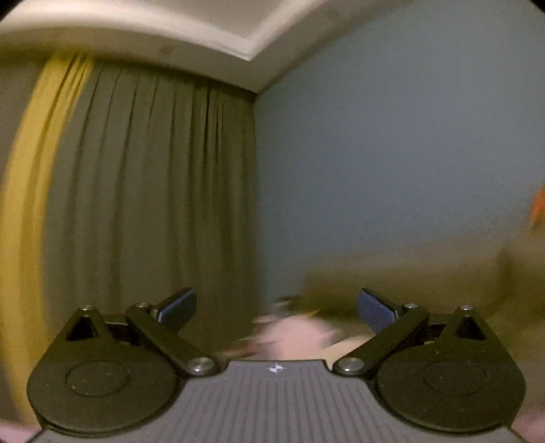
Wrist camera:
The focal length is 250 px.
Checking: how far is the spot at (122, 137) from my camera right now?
128.9 centimetres
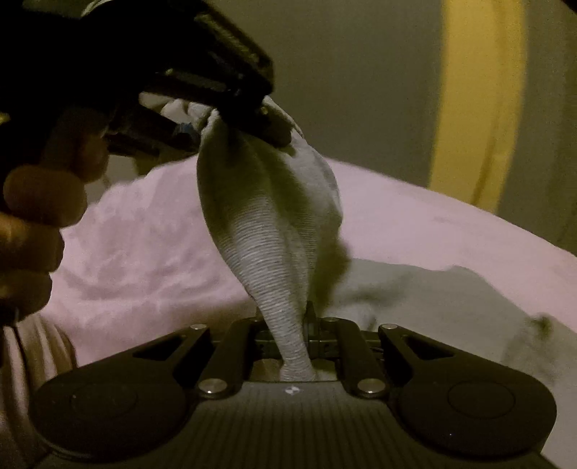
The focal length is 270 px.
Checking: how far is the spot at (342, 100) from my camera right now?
110.9 centimetres
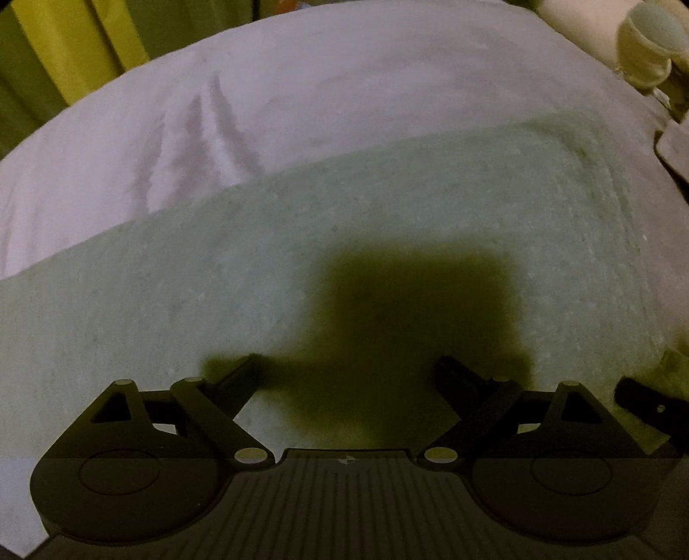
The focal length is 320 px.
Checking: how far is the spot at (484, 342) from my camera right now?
14.9 centimetres
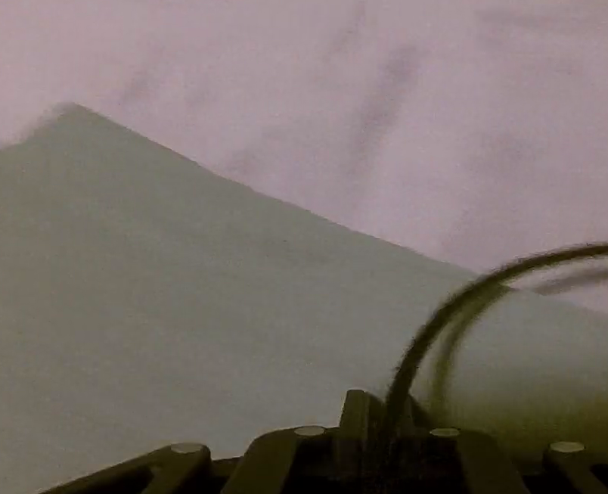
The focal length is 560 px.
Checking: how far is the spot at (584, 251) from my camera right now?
16.4 centimetres
